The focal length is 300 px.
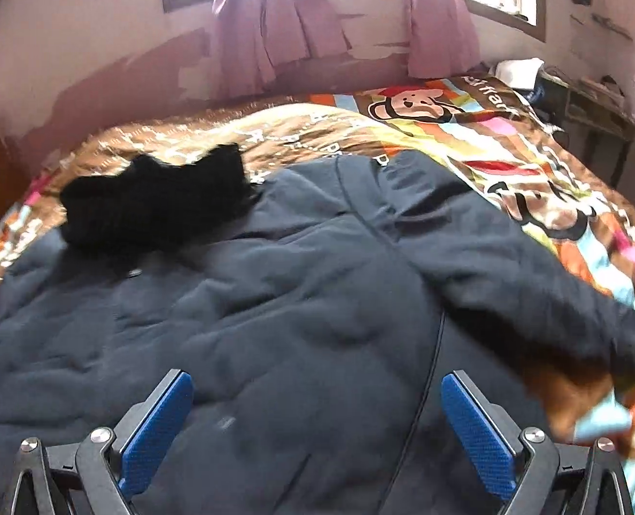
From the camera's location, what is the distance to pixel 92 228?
0.888 ft

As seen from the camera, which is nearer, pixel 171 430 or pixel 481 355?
pixel 171 430

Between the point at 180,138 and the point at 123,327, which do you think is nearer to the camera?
the point at 123,327

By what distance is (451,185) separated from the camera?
0.28 m

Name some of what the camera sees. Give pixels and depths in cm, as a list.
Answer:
- loud cartoon-monkey blanket (458, 111): 81.9 cm
- big dark navy padded jacket (302, 299): 20.8 cm
- black fuzzy garment (153, 203): 28.3 cm

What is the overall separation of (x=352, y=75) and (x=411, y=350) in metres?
1.08

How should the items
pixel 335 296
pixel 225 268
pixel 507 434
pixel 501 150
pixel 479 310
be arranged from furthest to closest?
pixel 501 150
pixel 225 268
pixel 335 296
pixel 479 310
pixel 507 434

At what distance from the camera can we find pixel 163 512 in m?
0.11

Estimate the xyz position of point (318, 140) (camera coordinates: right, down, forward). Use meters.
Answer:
(0.001, -0.175, 0.420)

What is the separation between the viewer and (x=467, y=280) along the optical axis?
0.610 ft

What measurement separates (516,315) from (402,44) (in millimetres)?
1168

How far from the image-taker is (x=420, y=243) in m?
0.22

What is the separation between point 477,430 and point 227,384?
0.503 ft

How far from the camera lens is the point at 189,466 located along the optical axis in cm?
13.6

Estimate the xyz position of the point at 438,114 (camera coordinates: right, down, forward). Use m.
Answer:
(0.372, -0.457, 0.807)

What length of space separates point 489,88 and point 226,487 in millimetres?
1262

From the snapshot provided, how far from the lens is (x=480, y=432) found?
7.0cm

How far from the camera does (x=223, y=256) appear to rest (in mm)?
267
